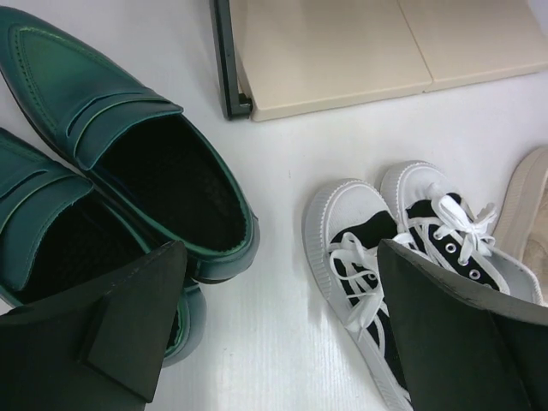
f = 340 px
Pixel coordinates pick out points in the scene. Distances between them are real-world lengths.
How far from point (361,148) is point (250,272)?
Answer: 7.5in
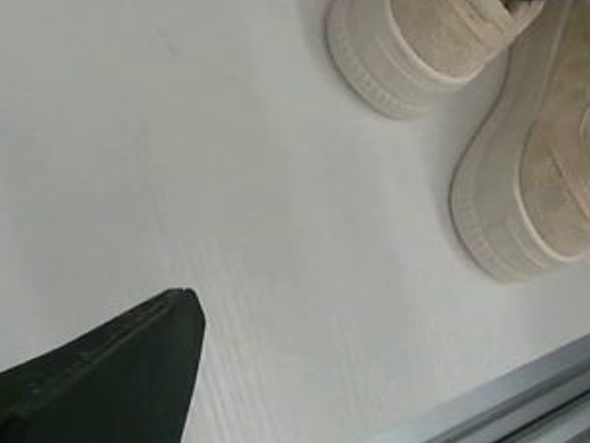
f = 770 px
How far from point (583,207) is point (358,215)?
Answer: 4.4in
